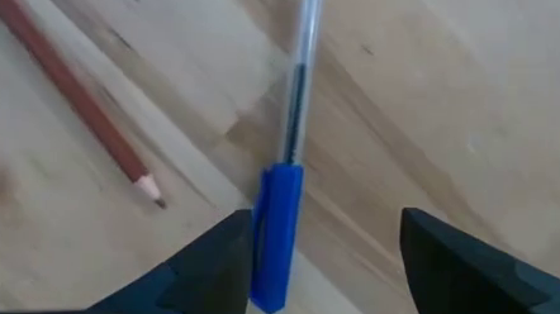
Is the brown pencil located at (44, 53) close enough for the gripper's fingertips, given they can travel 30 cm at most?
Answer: Yes
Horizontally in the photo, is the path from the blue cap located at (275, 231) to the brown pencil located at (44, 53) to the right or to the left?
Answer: left
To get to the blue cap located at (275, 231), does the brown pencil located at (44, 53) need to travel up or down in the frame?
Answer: down
